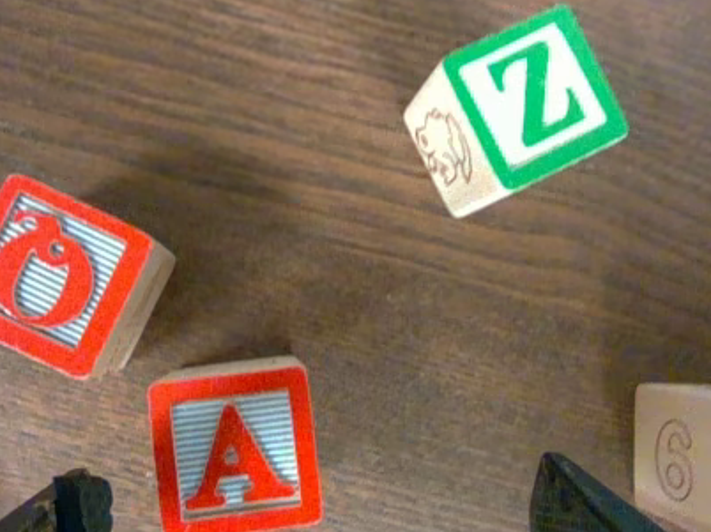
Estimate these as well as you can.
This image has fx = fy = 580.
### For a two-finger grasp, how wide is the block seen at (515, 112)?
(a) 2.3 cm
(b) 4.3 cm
b

